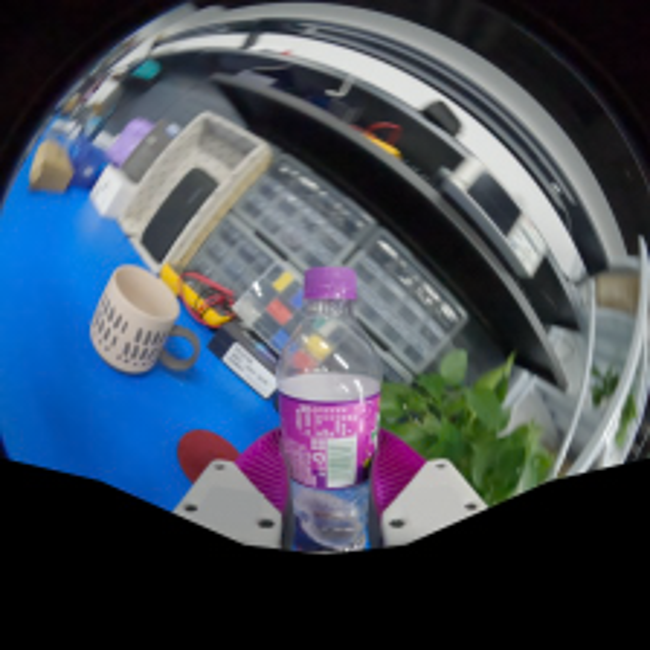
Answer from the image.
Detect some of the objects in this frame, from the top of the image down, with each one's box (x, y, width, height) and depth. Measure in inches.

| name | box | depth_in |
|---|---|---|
| beige mug | [90, 264, 110, 110] | 8.0 |
| yellow multimeter | [160, 264, 72, 64] | 16.7 |
| green leafy plant | [380, 348, 174, 157] | 14.8 |
| red round coaster | [177, 429, 61, 53] | 8.7 |

